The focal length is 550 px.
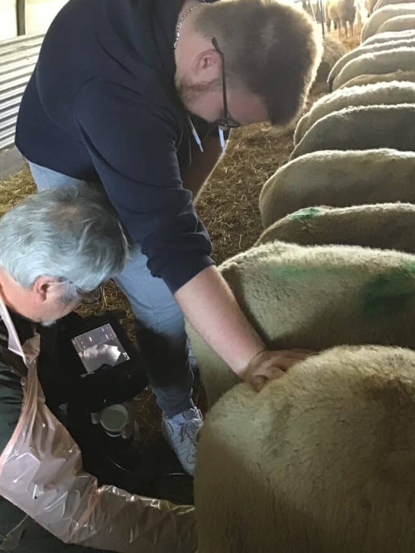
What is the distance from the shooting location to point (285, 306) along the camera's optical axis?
3.93 ft

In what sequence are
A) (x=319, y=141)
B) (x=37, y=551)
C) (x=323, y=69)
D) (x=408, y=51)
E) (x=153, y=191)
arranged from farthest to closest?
(x=323, y=69), (x=408, y=51), (x=319, y=141), (x=37, y=551), (x=153, y=191)

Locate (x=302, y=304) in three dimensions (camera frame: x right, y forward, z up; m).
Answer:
(0.20, 1.18, -0.06)

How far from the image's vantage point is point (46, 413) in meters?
1.32

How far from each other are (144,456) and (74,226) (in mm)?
1124

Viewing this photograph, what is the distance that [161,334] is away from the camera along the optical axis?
1804 millimetres

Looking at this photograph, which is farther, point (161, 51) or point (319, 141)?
point (319, 141)

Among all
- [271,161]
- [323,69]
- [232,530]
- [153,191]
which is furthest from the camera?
[323,69]

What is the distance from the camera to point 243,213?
3.40 m

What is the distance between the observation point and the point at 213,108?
3.93 ft

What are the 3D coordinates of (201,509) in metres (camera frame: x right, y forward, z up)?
(-0.01, 1.04, -0.44)

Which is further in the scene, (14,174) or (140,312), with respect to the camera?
(14,174)

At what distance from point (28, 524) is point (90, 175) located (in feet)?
3.14

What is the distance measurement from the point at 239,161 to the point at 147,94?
2998mm

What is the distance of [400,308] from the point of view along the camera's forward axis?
1105 millimetres

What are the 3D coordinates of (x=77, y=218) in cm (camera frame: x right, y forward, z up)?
(-30, 124, 13)

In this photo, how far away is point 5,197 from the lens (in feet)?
12.2

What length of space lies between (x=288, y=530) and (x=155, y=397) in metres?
1.38

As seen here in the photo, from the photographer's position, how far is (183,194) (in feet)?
3.89

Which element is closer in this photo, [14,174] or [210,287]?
[210,287]

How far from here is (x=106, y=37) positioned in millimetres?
1202

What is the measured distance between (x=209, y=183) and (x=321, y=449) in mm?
3083

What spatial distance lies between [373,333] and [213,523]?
0.48 m
